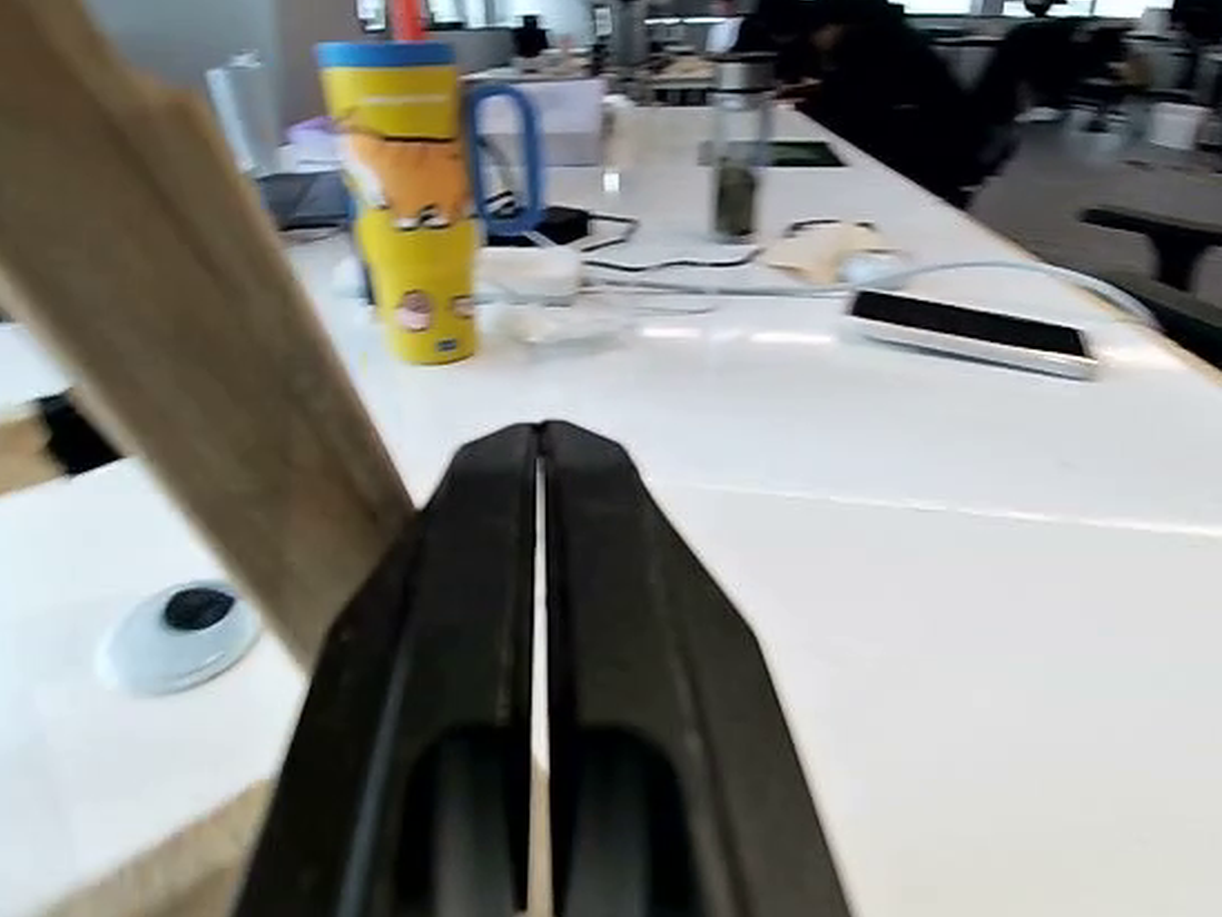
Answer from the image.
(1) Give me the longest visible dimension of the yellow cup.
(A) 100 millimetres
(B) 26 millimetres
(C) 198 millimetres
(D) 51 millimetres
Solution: C
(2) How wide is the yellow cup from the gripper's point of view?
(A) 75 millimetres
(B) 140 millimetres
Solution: A
